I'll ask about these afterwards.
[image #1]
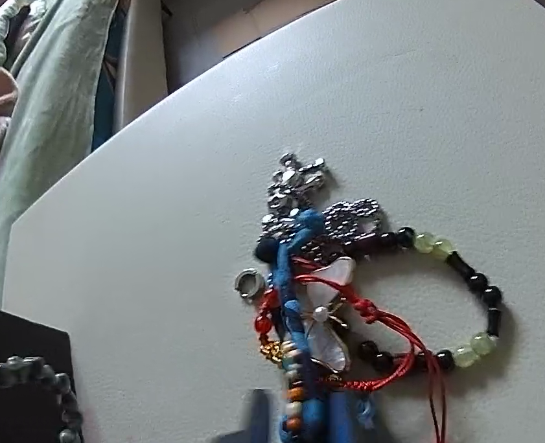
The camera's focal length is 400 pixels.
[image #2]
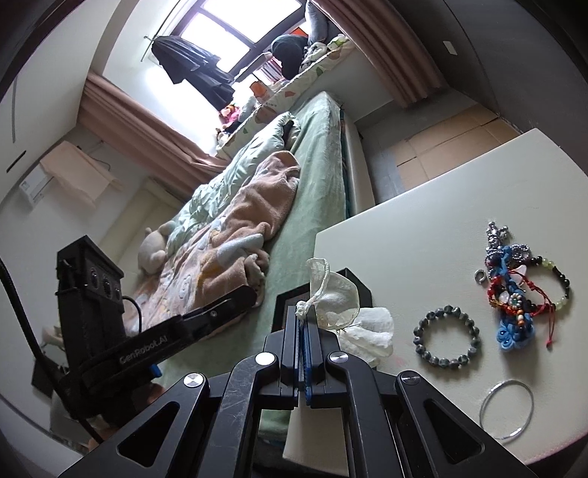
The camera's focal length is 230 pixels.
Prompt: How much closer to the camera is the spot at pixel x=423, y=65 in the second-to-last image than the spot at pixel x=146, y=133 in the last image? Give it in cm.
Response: 144.6 cm.

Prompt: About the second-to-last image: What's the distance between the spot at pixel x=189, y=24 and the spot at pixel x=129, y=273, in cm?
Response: Approximately 134.7 cm.

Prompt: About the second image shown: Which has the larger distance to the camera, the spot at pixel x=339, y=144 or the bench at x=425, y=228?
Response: The spot at pixel x=339, y=144.

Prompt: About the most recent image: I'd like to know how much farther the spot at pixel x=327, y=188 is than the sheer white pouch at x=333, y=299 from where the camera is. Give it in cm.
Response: Approximately 43.2 cm.

